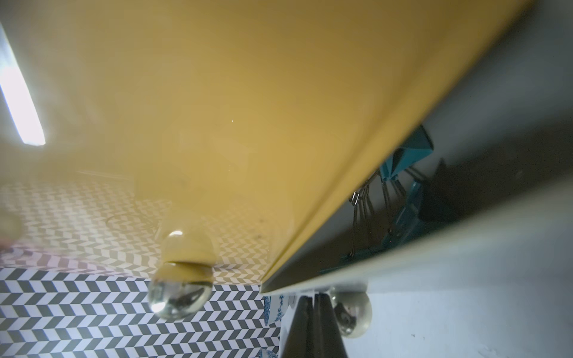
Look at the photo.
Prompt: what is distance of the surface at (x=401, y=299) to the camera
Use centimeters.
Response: 13.5 centimeters

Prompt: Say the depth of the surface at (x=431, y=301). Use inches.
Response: 4.6 inches

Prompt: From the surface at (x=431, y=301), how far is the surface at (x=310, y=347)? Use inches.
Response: 3.7 inches

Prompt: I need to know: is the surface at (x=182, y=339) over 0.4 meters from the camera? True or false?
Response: True

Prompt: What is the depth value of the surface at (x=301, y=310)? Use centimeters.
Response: 7.7 centimeters

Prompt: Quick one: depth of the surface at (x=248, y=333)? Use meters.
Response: 0.661 meters

